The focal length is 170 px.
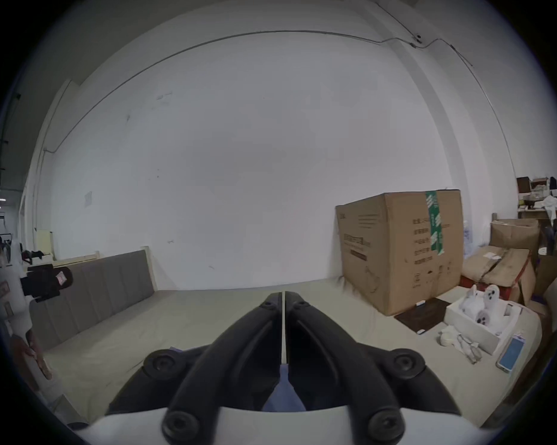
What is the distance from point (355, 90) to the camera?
112.1 cm

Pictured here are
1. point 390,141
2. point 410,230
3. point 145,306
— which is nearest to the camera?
point 410,230

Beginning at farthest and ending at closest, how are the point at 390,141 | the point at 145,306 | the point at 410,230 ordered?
the point at 390,141 > the point at 145,306 > the point at 410,230

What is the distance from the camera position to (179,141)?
1152 millimetres

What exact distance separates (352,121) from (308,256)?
112.3 centimetres

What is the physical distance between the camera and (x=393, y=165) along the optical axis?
1133 mm

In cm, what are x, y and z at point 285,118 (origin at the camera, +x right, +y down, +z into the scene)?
(5.0, -79.2, 114.2)

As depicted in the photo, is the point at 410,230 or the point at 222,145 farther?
the point at 222,145

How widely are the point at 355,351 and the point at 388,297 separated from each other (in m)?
0.684

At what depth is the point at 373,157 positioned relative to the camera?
113.4 centimetres

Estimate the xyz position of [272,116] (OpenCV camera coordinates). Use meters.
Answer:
(-0.049, -0.816, 1.144)

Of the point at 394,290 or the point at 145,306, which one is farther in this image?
the point at 145,306

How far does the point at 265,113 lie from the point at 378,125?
94.4 centimetres

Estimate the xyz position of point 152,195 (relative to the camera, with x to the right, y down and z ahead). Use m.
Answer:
(-1.047, -0.226, 1.153)

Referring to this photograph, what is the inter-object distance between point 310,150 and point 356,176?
390mm

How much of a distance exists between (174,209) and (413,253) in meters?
1.488

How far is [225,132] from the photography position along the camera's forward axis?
1.149 m

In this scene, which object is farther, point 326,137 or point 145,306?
point 326,137

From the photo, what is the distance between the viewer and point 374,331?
463 mm

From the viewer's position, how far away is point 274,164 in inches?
45.14

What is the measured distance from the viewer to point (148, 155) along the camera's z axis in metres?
1.154

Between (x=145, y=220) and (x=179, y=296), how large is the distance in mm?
704

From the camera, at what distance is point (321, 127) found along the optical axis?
3.731 ft
